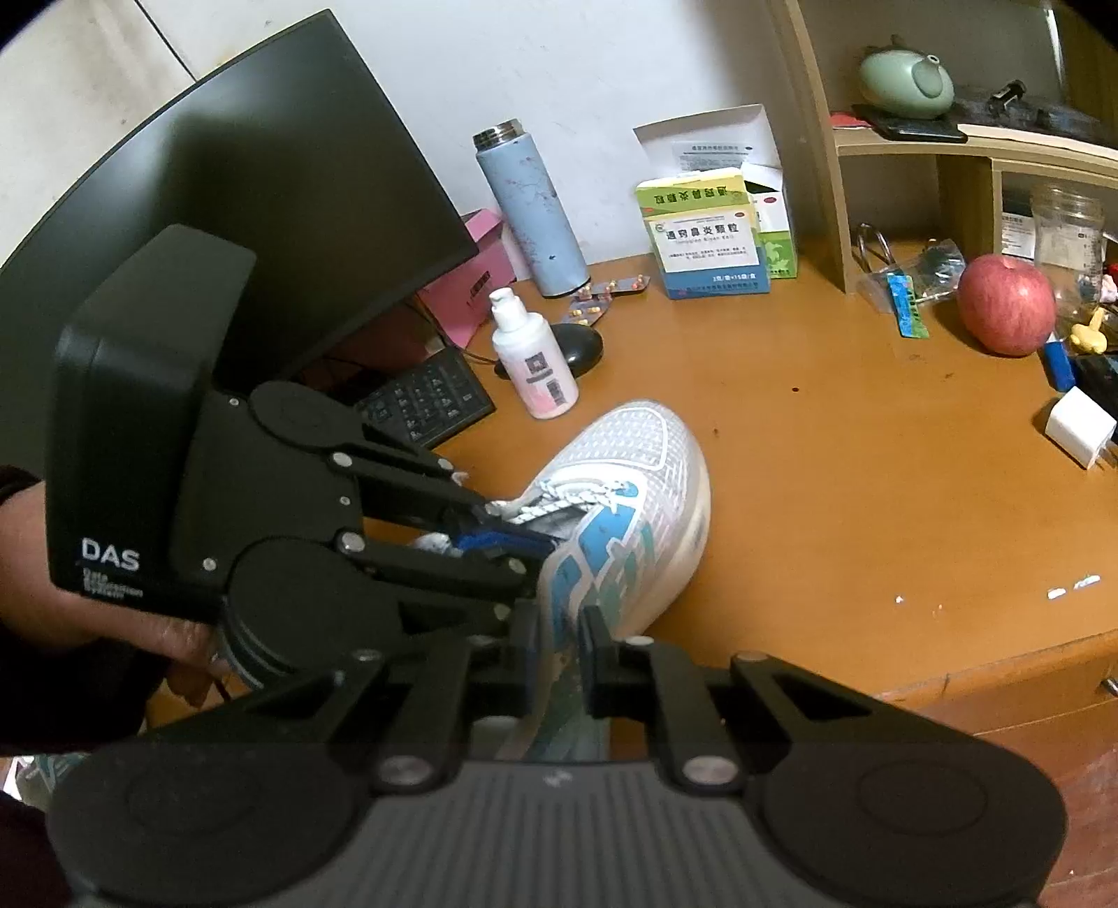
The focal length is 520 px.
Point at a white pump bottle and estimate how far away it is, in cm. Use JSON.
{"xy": [525, 345], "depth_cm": 37.8}
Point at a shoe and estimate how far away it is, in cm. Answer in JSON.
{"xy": [622, 496], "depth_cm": 23.8}
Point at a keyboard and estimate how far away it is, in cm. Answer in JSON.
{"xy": [437, 399], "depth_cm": 48.2}
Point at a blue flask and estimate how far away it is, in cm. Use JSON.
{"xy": [510, 162], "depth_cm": 47.1}
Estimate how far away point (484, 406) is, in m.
0.455
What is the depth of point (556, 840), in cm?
4.5
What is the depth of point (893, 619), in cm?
21.2
